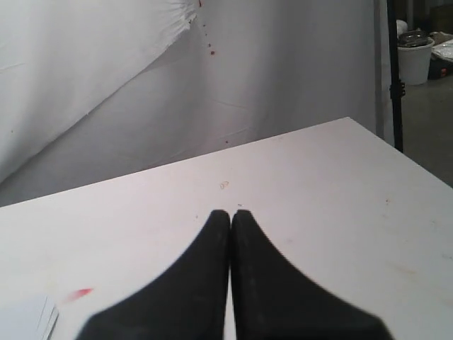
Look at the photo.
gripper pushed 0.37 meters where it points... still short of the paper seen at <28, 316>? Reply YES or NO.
NO

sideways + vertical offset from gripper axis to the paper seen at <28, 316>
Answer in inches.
Left: 8.7 inches, then down: 9.2 inches

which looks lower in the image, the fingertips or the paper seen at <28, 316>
The paper seen at <28, 316>

